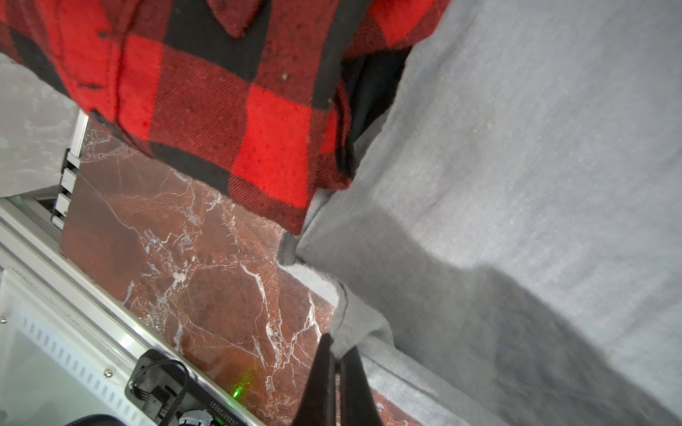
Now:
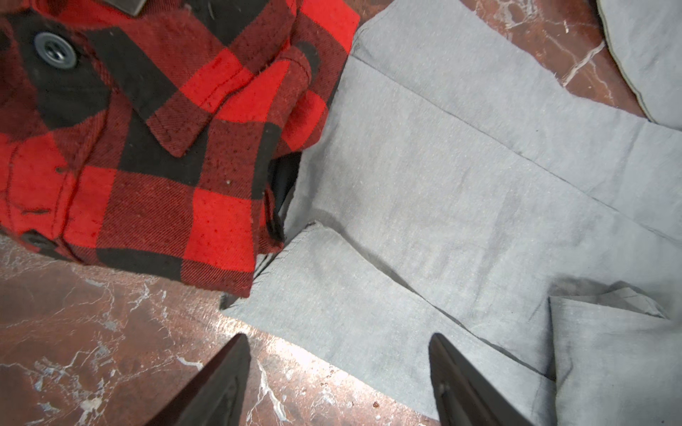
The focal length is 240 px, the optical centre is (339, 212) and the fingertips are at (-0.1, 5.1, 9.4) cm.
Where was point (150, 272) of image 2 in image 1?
[202, 179]
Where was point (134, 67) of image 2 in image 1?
out of view
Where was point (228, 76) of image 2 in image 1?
out of view
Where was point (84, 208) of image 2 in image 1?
[133, 90]
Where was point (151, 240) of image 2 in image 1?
[200, 144]
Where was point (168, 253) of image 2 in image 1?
[216, 162]
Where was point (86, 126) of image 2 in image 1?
out of view
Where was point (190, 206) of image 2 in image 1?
[244, 109]
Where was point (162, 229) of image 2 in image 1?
[212, 132]
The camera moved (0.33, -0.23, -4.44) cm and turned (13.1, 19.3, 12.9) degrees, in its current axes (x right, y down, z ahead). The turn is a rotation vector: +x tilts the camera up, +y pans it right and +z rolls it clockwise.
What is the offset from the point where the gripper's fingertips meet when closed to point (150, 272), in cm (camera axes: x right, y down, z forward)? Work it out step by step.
Match in image 1: (202, 179)
Lens distortion: small
Without the rotation = (202, 179) rotated by (-13.1, -19.3, -12.9) degrees = (62, 286)
Shift in x = 62 - 150 = -88 px
Pixels from centre = 62 - 339 = -277 px
Depth = (focal length * move right - pixels from centre * move ahead) / shift = (240 * 0.33 - (-277) * (-4.44)) / (-88) = (79.2 - 1229.88) / (-88) = -1150.68 / (-88) = 13.1 cm
Right of the camera ~ -10.4 cm
Down from the camera ~ 3.1 cm
From the fingertips = (right, down, depth) - fingertips = (-10.4, 3.1, 13.1) - (-0.1, 5.1, 9.4) = (-10.3, -2.0, 3.7) cm
Would the fingertips close on that exact spot? no
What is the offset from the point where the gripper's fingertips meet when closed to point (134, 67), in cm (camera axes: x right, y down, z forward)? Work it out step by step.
Match in image 1: out of view, so can't triangulate
Depth by eye ~ 11.3 cm
Right of the camera ~ -9.7 cm
Down from the camera ~ -6.4 cm
From the fingertips = (right, down, depth) - fingertips = (-9.7, -6.4, 11.3) - (-0.1, 5.1, 9.4) = (-9.6, -11.5, 1.9) cm
Would the fingertips close on that exact spot? no
